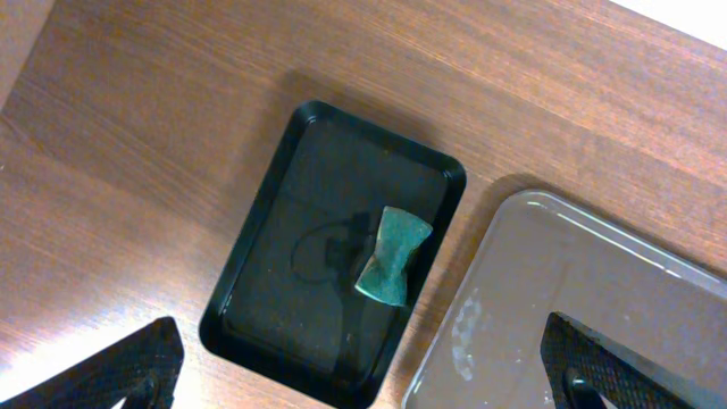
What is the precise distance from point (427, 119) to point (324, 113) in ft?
0.376

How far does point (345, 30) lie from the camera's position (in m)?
0.418

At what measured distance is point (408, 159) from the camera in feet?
1.328

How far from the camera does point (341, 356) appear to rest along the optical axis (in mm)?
395

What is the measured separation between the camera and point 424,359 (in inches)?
15.38

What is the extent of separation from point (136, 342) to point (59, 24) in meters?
0.510

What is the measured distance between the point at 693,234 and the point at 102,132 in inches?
26.32

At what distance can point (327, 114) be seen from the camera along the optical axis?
1.295 feet

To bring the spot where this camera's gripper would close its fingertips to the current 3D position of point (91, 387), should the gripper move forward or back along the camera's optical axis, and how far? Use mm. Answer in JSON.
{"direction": "back", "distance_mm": 30}

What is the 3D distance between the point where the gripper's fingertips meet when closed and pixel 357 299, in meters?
0.310

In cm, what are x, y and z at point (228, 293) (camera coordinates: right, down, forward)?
(-14.6, 9.5, 39.6)

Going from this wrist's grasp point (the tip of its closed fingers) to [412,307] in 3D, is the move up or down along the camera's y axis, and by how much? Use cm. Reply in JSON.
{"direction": "down", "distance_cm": 6.6}

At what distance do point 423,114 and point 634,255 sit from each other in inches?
11.03

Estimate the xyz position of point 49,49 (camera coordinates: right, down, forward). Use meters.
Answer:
(-0.358, -0.177, 0.415)

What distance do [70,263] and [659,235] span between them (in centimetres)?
65.0

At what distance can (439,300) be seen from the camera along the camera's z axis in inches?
15.75

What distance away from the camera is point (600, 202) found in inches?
16.00

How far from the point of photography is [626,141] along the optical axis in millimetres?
411

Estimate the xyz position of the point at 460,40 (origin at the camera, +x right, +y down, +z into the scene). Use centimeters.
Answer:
(10.9, -18.7, 41.7)

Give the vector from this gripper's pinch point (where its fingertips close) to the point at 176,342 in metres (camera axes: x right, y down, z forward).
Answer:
(-0.048, 0.002, 0.000)

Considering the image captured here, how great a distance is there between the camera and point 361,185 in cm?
40.5

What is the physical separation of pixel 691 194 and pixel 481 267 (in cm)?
25.1
